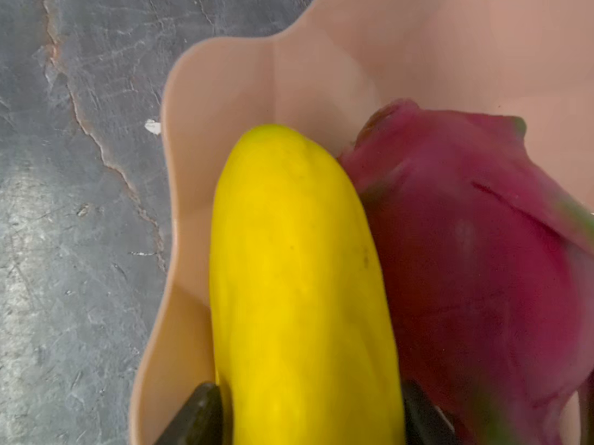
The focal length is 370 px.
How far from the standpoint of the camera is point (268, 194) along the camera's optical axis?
85 mm

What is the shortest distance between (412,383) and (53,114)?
0.571ft

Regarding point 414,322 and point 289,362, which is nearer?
point 289,362

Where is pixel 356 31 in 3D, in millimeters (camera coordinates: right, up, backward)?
(25, 76, -150)

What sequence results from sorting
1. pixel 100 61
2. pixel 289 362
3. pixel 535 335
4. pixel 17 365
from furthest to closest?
1. pixel 100 61
2. pixel 17 365
3. pixel 535 335
4. pixel 289 362

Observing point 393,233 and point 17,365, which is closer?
point 393,233

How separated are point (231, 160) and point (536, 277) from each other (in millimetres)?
87

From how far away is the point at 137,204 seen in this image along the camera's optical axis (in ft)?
0.543

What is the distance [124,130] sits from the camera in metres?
0.169

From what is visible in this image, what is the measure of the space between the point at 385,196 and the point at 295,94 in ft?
0.202

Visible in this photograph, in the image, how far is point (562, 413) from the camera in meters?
0.105

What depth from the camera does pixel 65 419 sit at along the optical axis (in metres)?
0.149

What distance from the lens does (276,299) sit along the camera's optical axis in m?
0.078

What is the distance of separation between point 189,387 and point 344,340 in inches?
1.99

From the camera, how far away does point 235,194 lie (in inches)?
3.57

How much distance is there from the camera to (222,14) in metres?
0.188

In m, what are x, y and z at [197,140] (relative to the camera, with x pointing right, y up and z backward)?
(-0.031, 0.024, -0.114)

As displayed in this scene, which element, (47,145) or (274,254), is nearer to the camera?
(274,254)

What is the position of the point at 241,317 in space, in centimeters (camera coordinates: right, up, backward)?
(-1.2, -1.9, -8.2)

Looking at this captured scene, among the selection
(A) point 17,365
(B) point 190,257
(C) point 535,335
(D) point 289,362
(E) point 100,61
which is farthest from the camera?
(E) point 100,61

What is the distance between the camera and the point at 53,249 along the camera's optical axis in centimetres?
15.6

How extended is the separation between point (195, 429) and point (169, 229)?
0.329ft
